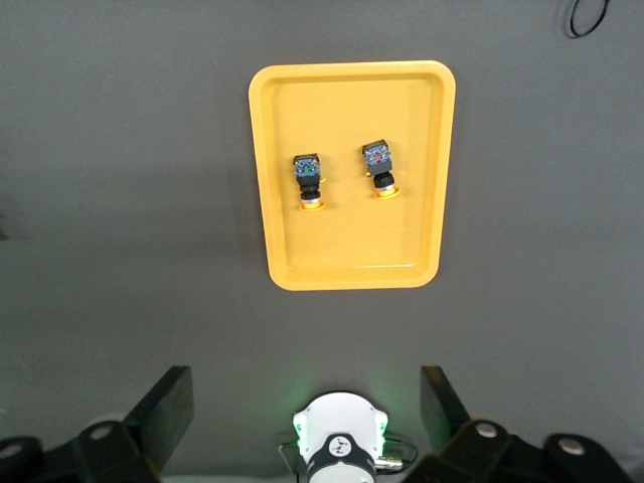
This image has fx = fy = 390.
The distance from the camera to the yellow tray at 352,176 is 0.57 m.
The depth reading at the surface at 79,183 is 0.59 m.
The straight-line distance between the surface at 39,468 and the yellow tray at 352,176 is 0.51 m.
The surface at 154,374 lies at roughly 0.75 m from the camera.
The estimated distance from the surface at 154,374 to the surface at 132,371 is 0.04 m.
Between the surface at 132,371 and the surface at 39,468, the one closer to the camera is the surface at 39,468.
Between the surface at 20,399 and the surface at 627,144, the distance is 1.17 m.
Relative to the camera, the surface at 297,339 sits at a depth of 0.71 m.
